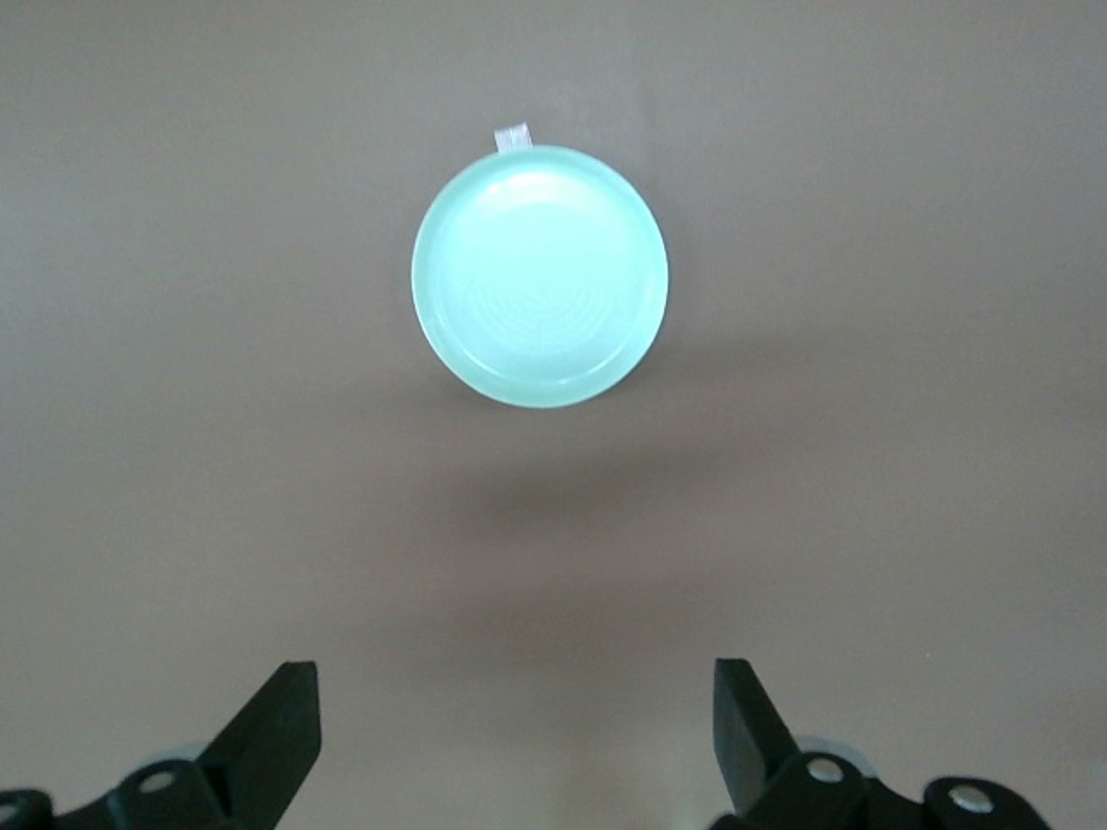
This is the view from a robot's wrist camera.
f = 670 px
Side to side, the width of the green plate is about 184 mm.
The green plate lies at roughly 493 mm from the camera.
